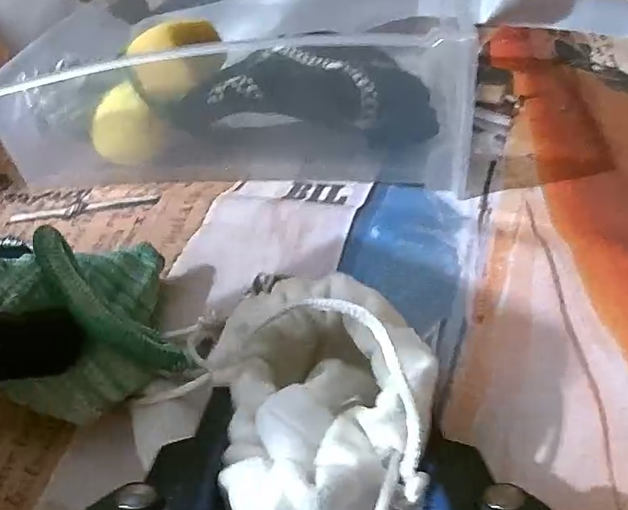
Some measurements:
Query: Tell me the distance from the viewpoint to the spot at 495,66. Give it in millimeters. Spell it out.
Result: three hundred twenty-three millimetres
Query: What depth does the camera see the spot at 517,139 at in millimeters? Spell it out.
Result: two hundred forty-two millimetres
Query: which is deeper the spot at 593,99 or the spot at 438,59
Result: the spot at 593,99
Query: At what distance from the camera does the spot at 144,219 appear in millimeters? Spell it out.
Result: two hundred twenty-three millimetres
Query: depth of the spot at 0,306
Give it in millimeters. Spell it out.
Result: one hundred twenty-four millimetres
Query: If you stretched a string from the spot at 394,232 straight to the spot at 517,139, how long would it be in millimeters? Spell it out.
Result: one hundred three millimetres
